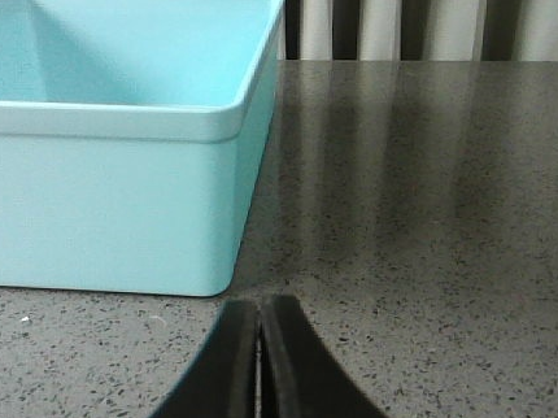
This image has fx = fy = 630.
[request] Would you say the spot at x=396, y=262 or the spot at x=188, y=123 is farther from the camera? Answer in JSON.
[reply] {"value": "spot at x=396, y=262"}
[request] Would you say the spot at x=345, y=239 or the spot at x=379, y=351 is farther from the camera? Answer in JSON.
[reply] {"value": "spot at x=345, y=239"}
[request] Would you say the spot at x=245, y=243 or the spot at x=104, y=95 is farther from the camera? Answer in JSON.
[reply] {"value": "spot at x=104, y=95"}
[request] How far off is the spot at x=348, y=61 from whoever took this picture? [cm] Answer in JSON.
[reply] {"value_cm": 74}
[request] If you stretched a string from the spot at x=345, y=239 straight to the spot at x=396, y=262, how long would it be? [cm] Answer in JSON.
[reply] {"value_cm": 4}
